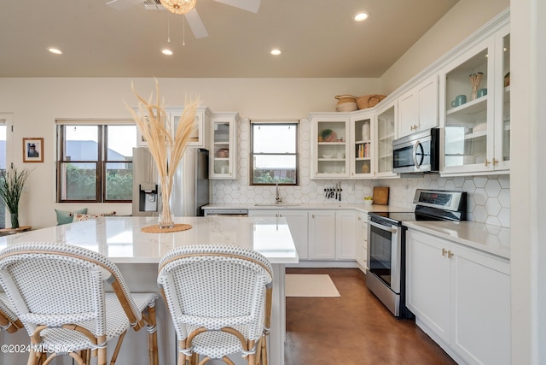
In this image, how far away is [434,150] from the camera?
6.93ft

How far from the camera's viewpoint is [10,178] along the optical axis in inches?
152

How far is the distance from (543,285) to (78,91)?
533cm

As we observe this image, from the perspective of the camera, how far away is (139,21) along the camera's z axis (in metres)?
2.53

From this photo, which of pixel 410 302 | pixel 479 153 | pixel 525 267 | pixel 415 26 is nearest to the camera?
pixel 525 267

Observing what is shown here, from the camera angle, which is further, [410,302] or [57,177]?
[57,177]

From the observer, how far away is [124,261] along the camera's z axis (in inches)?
41.7

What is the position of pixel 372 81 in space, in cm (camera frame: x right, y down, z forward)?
(157, -160, 395)

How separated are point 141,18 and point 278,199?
9.05ft

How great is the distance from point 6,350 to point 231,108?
11.3 feet

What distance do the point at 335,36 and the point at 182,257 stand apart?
2.88m

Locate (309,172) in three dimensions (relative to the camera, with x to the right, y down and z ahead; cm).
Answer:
(58, -16, 397)

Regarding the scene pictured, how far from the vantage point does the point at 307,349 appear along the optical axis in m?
1.83

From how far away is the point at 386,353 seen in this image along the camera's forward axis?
1783 millimetres

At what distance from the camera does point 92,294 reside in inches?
35.2

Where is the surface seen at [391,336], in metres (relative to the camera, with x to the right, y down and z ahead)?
(0.94, 1.22, 1.97)

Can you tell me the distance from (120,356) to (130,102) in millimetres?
3722

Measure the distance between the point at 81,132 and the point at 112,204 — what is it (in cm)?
125

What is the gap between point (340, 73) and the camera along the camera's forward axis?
374 centimetres

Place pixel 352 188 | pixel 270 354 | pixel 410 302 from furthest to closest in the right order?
pixel 352 188 → pixel 410 302 → pixel 270 354

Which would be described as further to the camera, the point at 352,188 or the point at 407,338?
the point at 352,188

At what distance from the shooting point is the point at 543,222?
0.82 metres

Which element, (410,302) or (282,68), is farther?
(282,68)
